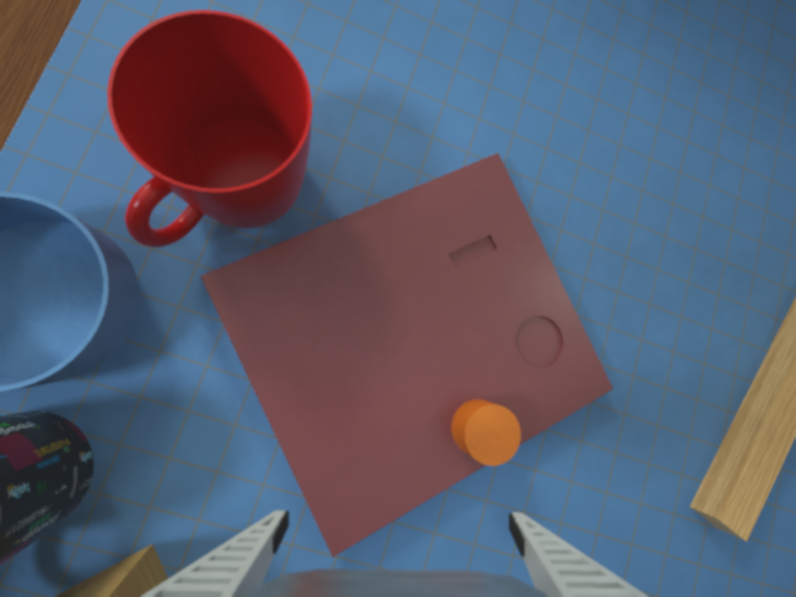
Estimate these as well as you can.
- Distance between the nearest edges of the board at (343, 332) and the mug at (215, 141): 1.6 centimetres
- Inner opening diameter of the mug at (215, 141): 8.5 centimetres
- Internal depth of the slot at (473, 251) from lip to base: 0.4 centimetres
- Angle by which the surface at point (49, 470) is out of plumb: 1 degree
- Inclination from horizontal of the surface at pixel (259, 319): 0 degrees
